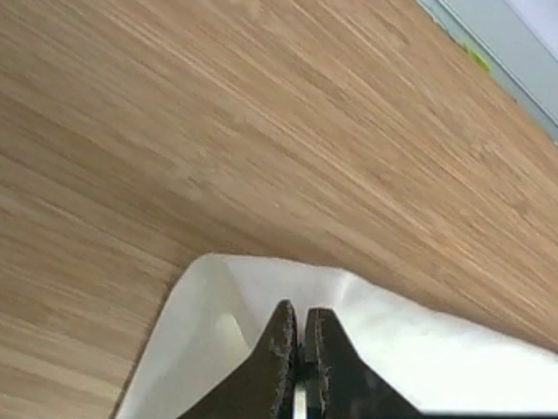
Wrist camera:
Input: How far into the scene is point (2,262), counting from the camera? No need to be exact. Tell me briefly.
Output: Roughly 15 cm from the viewpoint.
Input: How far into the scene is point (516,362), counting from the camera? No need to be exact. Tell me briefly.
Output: Roughly 24 cm from the viewpoint.
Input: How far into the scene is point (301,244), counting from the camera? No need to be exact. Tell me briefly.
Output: Roughly 19 cm from the viewpoint.
